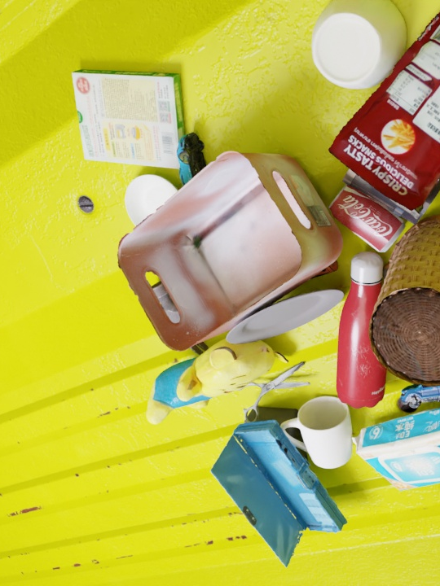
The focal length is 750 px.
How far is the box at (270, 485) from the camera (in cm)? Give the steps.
Opposite edges: (244, 422), (326, 531)
Actual span across the view ≈ 21.8 cm
Span in the image = sqrt((326 - 244)^2 + (531 - 422)^2) = 136 px
Depth = focal length * actual span / span in the image = 750 * 21.8 / 136 = 120.2 cm
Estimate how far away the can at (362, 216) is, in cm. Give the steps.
Opposite edges: (334, 198), (396, 240)
Actual span across the view ≈ 10.0 cm
Span in the image = sqrt((396 - 334)^2 + (240 - 198)^2) = 75 px
Depth = focal length * actual span / span in the image = 750 * 10.0 / 75 = 100.0 cm
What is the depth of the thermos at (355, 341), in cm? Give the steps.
Opposite edges: (360, 252), (360, 408)
Actual span across the view ≈ 22.4 cm
Span in the image = 408 - 252 = 156 px
Depth = focal length * actual span / span in the image = 750 * 22.4 / 156 = 107.7 cm
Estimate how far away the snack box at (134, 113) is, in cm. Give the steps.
Opposite edges: (78, 119), (182, 119)
Actual span across the view ≈ 15.1 cm
Span in the image = 182 - 78 = 104 px
Depth = focal length * actual span / span in the image = 750 * 15.1 / 104 = 108.9 cm
